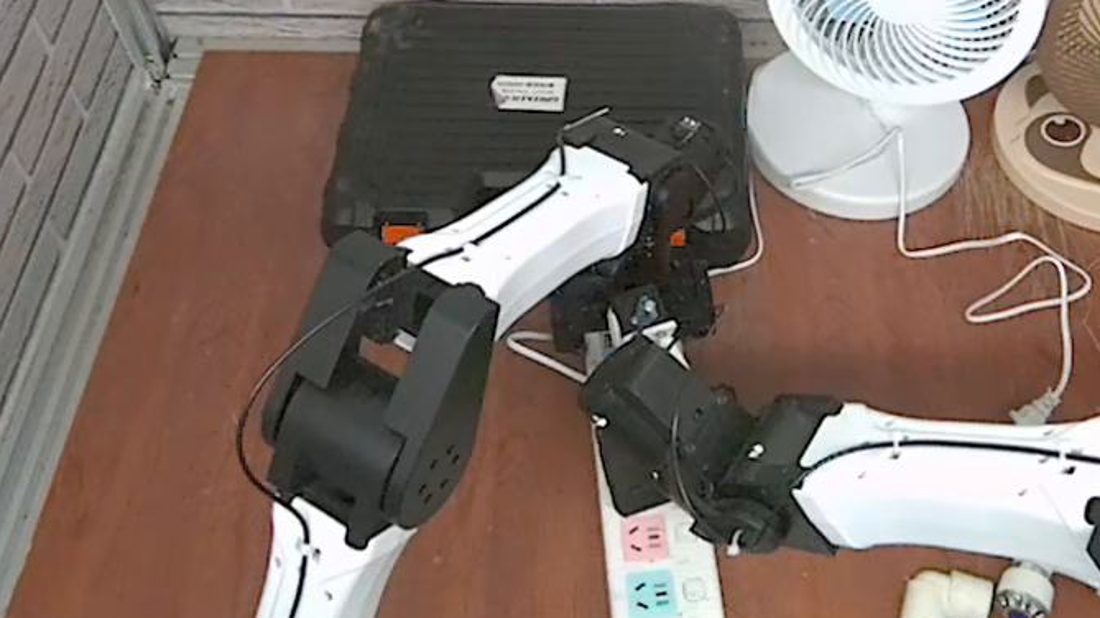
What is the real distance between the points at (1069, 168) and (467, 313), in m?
0.714
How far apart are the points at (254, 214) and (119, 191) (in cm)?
18.2
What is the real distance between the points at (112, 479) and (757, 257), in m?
0.560
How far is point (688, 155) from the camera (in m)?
0.846
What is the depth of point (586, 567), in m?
0.894
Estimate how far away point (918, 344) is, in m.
1.020
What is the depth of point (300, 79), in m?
1.207
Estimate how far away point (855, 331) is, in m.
1.028
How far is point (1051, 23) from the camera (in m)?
0.934
